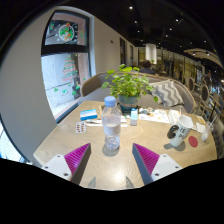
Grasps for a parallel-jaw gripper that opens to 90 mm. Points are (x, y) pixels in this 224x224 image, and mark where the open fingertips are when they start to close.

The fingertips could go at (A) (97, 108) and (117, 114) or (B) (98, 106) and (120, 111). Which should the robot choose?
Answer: B

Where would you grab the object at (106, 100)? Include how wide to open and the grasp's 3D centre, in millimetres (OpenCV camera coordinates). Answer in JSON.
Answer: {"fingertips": [[101, 104], [121, 109]], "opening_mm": 70, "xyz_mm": [-5, -13, 264]}

